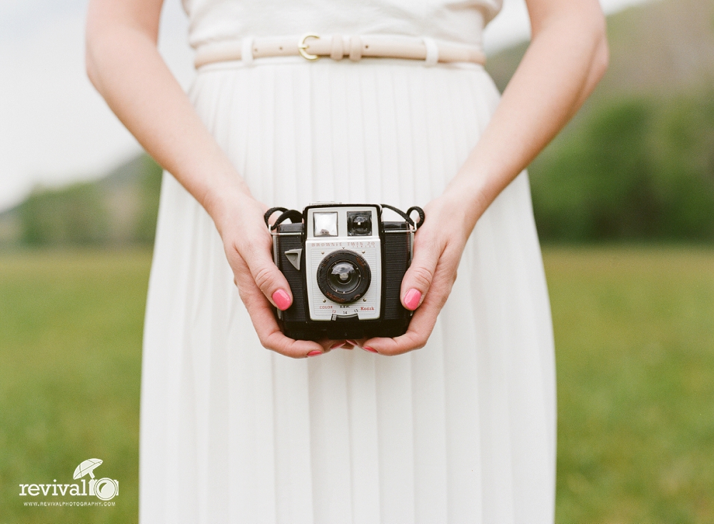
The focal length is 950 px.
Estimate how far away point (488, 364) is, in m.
0.828
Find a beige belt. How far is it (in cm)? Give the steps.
Pixel: (340, 48)
Opposite edges: (196, 51), (481, 51)
Apparent size = 481 - 196 = 285 px
True size ≈ 24.4 cm
Distance = focal length * true size / apparent size = 950 * 24.4 / 285 = 81.3 cm
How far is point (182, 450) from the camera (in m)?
0.811
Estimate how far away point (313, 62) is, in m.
0.811
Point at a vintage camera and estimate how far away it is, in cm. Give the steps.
Pixel: (343, 269)
Opposite edges: (330, 202), (356, 338)
Apparent size = sqrt((356 - 330)^2 + (338 - 202)^2) = 138 px
True size ≈ 11.1 cm
Distance = focal length * true size / apparent size = 950 * 11.1 / 138 = 76.4 cm
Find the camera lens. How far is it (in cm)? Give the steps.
Pixel: (343, 276)
Opposite edges: (317, 272), (370, 280)
Apparent size = sqrt((370 - 317)^2 + (280 - 272)^2) = 54 px
True size ≈ 4.3 cm
Distance = focal length * true size / apparent size = 950 * 4.3 / 54 = 75.6 cm
